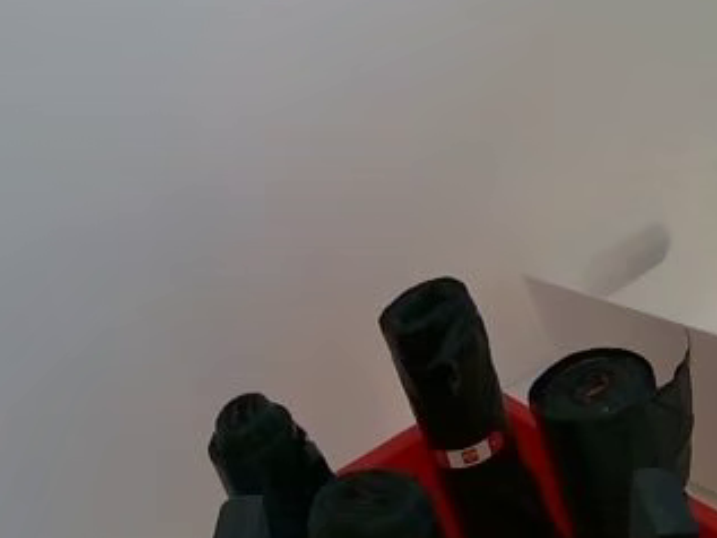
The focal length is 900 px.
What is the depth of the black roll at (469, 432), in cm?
41.8
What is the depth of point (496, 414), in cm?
41.9
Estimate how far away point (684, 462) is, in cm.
31.5
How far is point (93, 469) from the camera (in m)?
0.50
